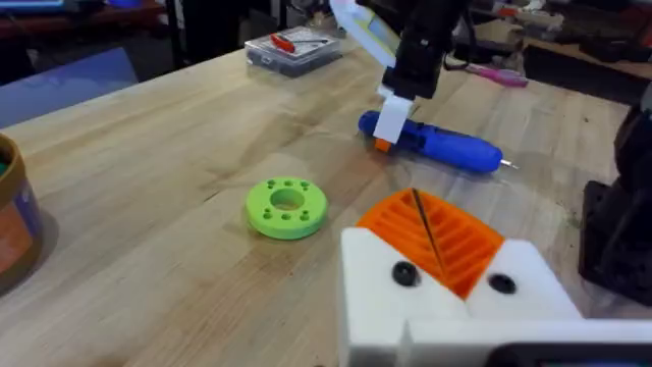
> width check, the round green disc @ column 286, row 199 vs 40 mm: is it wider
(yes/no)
yes
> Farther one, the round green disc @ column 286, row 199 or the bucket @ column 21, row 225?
the round green disc
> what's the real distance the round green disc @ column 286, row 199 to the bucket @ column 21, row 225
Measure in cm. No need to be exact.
24 cm
